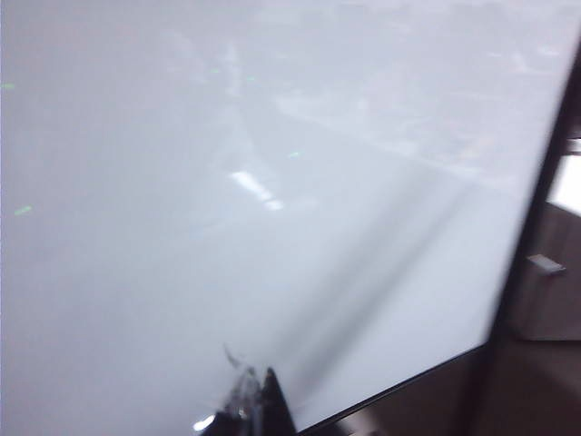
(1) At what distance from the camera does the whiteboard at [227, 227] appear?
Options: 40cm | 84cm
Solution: 40cm
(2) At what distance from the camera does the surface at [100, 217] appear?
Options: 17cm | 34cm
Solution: 34cm
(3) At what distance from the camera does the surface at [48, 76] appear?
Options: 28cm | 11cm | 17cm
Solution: 28cm
